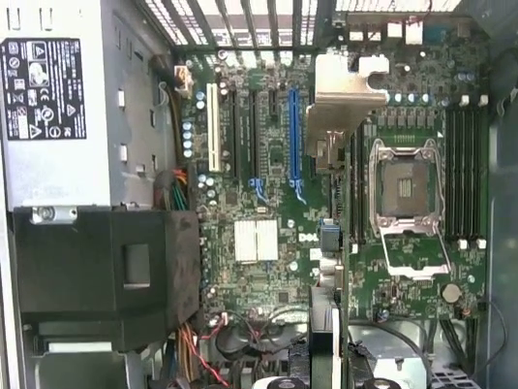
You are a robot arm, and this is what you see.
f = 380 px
Query: The black shroud: how wide in centimetres? Roughly is fine.
Result: 9 centimeters
Query: closer one? the CPU socket / the black shroud
Result: the black shroud
Query: What does the black shroud measure lengthwise in centimetres? Roughly is fine.
Result: 15 centimeters
Query: Work out how far the motherboard is from the camera's viewpoint. (in centimetres) Roughly is fine.
Result: 40 centimeters
